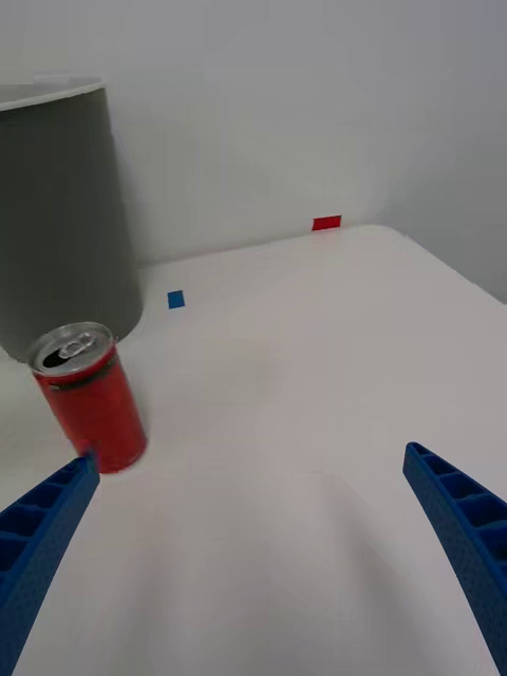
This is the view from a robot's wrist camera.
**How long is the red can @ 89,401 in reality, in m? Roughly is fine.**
0.11 m

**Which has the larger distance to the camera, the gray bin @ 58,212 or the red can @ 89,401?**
the gray bin

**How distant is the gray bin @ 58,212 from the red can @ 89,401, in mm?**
170 mm

